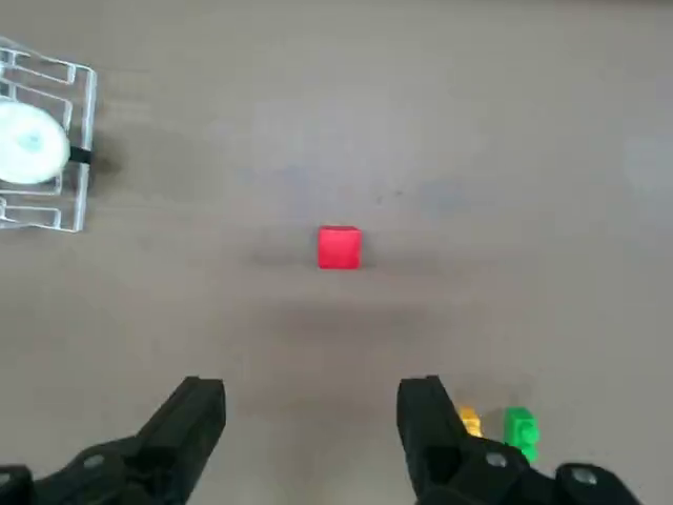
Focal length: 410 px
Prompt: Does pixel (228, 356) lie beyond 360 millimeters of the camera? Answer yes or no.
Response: Yes

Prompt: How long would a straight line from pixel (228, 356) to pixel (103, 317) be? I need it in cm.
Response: Approximately 19 centimeters

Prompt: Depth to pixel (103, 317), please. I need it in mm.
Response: Approximately 602 millimeters

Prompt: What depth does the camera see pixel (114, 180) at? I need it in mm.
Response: Approximately 575 millimeters

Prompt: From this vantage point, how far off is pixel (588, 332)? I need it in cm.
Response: Approximately 62 centimeters

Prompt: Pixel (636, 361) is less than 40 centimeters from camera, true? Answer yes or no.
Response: No

